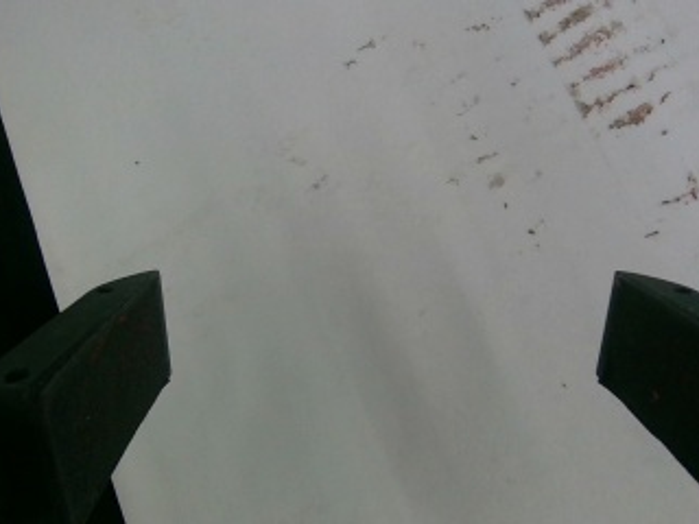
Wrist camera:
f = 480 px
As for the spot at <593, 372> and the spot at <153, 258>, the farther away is the spot at <153, 258>.
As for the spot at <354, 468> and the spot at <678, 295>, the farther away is the spot at <354, 468>.
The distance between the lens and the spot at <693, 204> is 17 cm.
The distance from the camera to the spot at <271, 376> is 18 cm.
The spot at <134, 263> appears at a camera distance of 19 cm.
